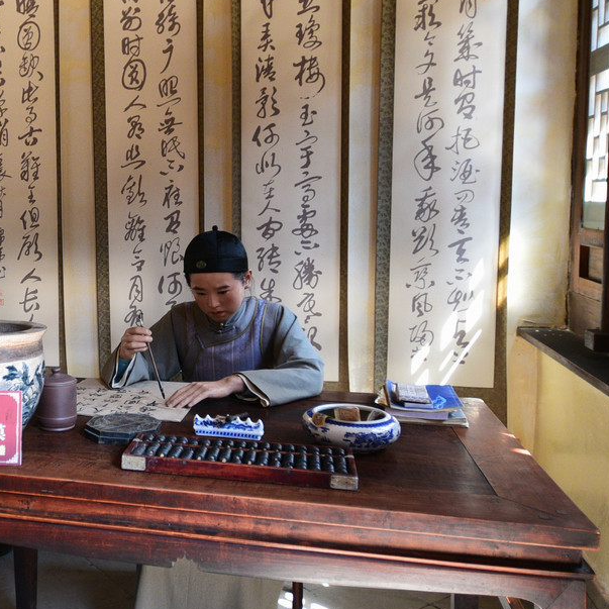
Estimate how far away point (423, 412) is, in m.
1.906
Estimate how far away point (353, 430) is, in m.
1.613
